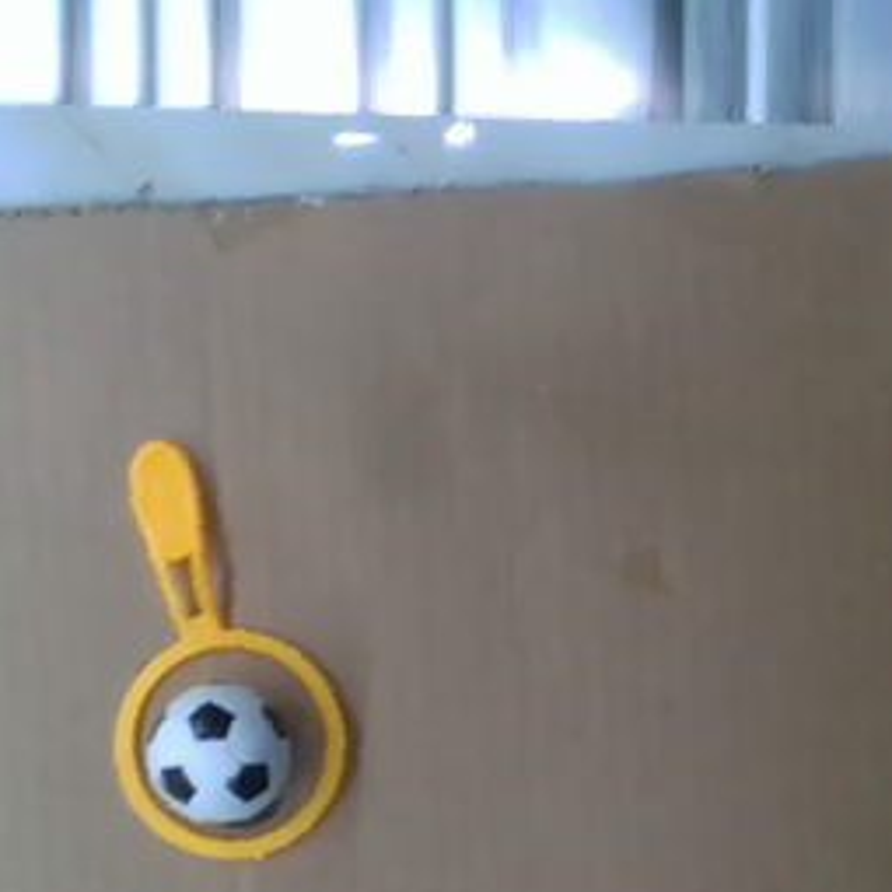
The ball is at a depth of 38.4 centimeters.
The ball has a width of 3.5 centimeters.
